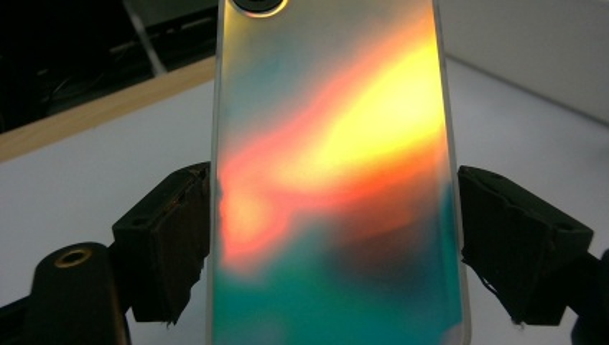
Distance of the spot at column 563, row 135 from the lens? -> around 271 mm
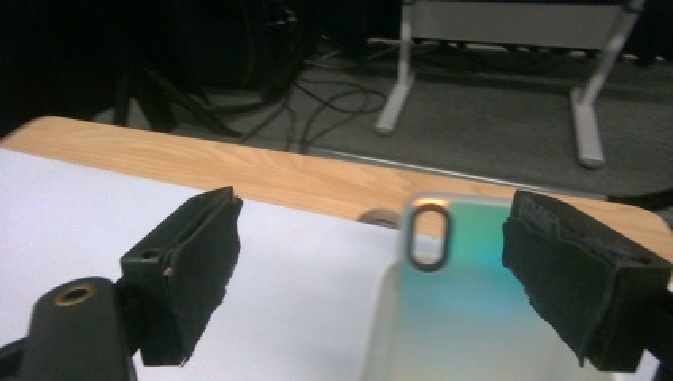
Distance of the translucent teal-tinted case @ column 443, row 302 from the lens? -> around 165 mm
